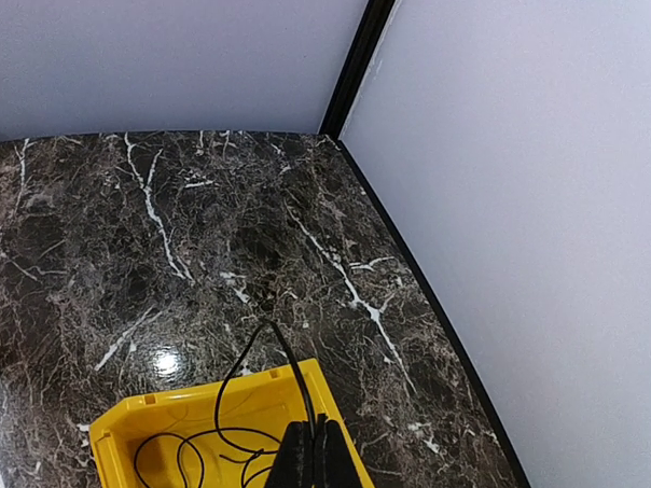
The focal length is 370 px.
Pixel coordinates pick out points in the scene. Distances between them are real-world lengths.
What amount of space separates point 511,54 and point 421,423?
41.2 centimetres

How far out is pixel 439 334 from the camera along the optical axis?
42.2cm

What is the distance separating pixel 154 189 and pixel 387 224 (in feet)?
1.09

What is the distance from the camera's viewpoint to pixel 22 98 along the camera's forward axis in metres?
0.40

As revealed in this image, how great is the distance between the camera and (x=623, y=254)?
26.3 centimetres

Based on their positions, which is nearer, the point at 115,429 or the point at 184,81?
the point at 115,429

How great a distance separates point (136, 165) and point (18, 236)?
0.609 feet

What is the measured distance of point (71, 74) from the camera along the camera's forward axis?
1.366ft

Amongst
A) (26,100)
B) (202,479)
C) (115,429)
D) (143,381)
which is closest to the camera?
(115,429)

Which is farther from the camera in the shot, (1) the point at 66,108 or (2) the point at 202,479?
(1) the point at 66,108

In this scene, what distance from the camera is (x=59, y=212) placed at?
0.35 metres

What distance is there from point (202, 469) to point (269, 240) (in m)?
0.27

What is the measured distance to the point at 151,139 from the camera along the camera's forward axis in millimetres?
490

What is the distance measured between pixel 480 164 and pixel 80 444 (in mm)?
499

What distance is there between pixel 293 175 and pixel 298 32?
0.773ft

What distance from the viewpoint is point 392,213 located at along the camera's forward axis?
56.4 centimetres

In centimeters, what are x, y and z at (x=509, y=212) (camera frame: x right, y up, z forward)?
(20.6, 3.5, 37.9)

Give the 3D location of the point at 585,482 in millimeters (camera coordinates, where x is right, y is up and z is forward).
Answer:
(284, -254, 272)

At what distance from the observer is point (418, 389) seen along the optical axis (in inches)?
14.33

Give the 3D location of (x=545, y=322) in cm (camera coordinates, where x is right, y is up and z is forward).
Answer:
(23.5, -8.2, 34.0)

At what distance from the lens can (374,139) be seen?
59.2cm

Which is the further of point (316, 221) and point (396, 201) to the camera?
point (396, 201)

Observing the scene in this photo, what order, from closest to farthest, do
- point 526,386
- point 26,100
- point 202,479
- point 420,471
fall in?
point 202,479, point 420,471, point 526,386, point 26,100
